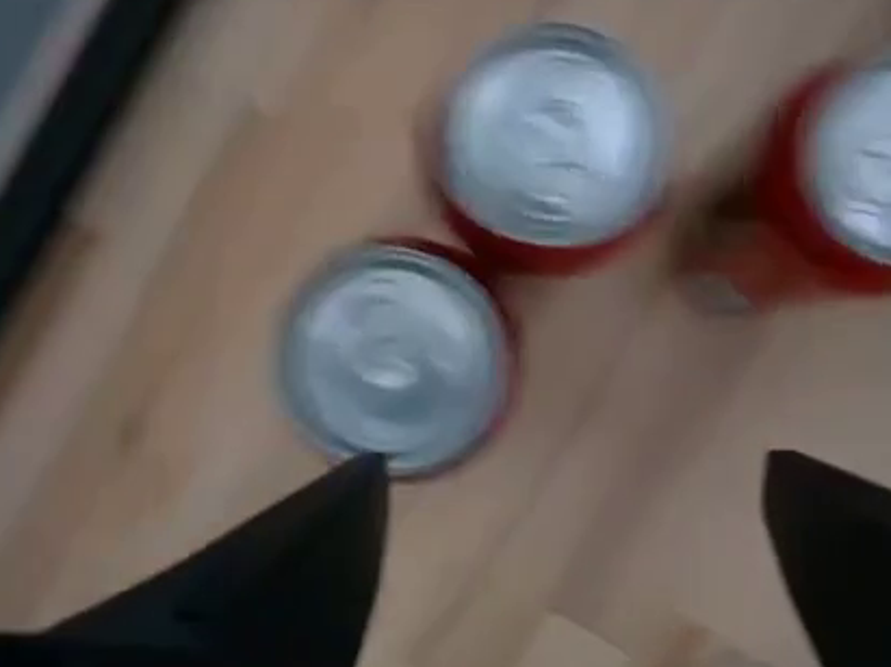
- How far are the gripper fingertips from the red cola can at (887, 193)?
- My estimate: 111mm.
